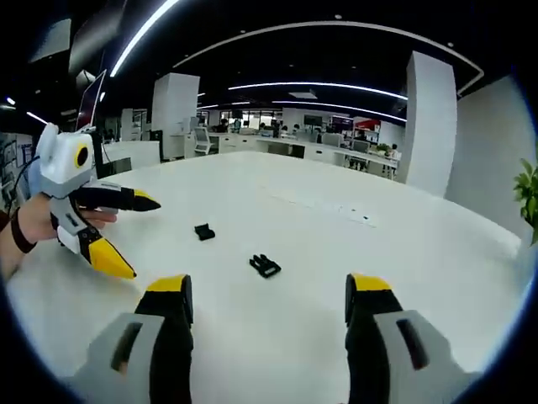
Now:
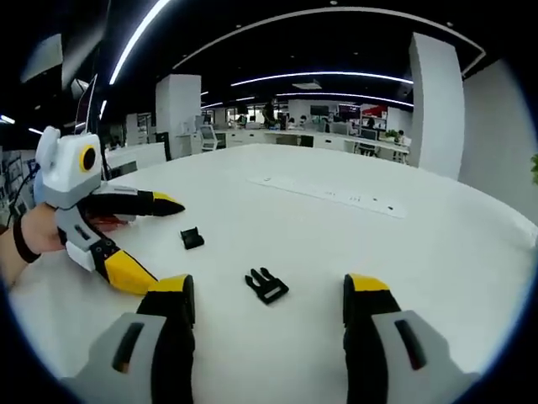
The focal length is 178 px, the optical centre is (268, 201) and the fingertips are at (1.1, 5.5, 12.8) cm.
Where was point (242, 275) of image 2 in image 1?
[246, 259]
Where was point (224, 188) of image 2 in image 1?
[220, 193]
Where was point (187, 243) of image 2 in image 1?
[202, 236]
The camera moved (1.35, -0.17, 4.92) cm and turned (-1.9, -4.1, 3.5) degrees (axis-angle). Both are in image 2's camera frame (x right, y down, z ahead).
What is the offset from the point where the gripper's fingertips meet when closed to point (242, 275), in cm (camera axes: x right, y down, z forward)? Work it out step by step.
Same point in image 1: (246, 259)
Lens distortion: too large to triangulate
Depth by eye: about 12.8 cm
Right of the camera: about -2.0 cm
Down from the camera: about 5.8 cm
Offset = (right, down, depth) - fingertips = (-2.0, 5.8, 12.8) - (1.1, 5.5, 12.8) = (-3.1, 0.3, 0.0) cm
If I closed now, would that point be between the fingertips? maybe
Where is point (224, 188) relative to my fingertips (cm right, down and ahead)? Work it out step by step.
Same point in image 1: (220, 193)
Lens distortion: small
Without the rotation = (220, 193) rotated by (1.9, 4.1, -3.5) degrees = (233, 190)
Shift in x = 233 - 224 = 9 px, too small to triangulate
Depth by eye: about 30.0 cm
Right of the camera: about -7.7 cm
Down from the camera: about -2.1 cm
Offset = (right, down, depth) - fingertips = (-7.7, -2.1, 30.0) - (1.1, 5.5, 12.8) = (-8.8, -7.6, 17.2) cm
If I closed now, would that point be between the fingertips? no
